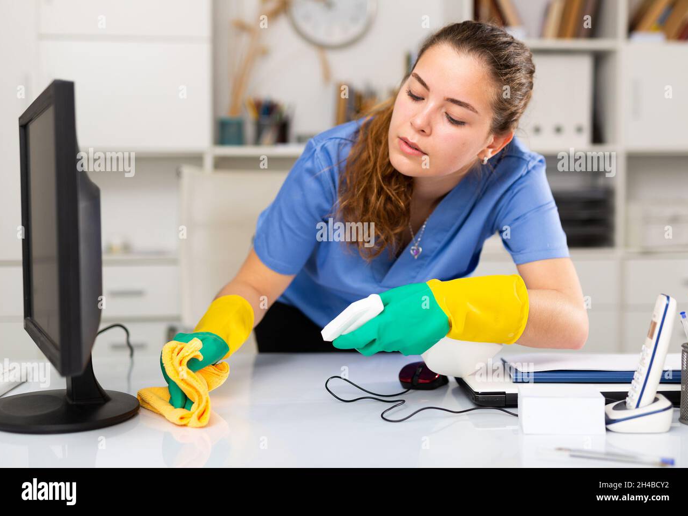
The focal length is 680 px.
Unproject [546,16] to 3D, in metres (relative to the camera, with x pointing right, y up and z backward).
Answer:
(0.81, 0.96, -2.71)

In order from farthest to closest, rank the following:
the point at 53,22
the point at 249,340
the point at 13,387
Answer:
the point at 53,22, the point at 249,340, the point at 13,387

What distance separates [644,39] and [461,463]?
246 cm

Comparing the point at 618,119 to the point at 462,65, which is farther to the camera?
the point at 618,119

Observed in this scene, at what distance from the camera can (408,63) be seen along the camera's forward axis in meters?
2.70

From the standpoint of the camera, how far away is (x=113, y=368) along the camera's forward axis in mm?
1131

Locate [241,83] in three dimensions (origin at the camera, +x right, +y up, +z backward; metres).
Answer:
(-0.41, 0.70, -2.74)

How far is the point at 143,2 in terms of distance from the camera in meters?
2.50

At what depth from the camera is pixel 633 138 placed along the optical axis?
8.68ft

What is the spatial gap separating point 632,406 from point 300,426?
41 cm

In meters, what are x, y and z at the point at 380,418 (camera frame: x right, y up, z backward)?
(0.05, -0.21, -0.87)

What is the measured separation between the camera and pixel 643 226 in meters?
2.60

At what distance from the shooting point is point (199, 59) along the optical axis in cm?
254

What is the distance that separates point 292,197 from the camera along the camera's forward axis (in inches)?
48.1

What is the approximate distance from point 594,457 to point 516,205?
0.59 meters

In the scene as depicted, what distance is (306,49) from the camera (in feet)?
9.26

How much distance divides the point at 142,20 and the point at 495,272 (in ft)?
5.22

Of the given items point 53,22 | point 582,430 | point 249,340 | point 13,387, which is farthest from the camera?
point 53,22

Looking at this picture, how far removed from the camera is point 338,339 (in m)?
0.91

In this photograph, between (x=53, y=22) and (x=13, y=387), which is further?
(x=53, y=22)

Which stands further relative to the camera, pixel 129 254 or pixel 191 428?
pixel 129 254

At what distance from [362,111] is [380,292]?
37cm

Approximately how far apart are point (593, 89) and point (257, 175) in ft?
5.57
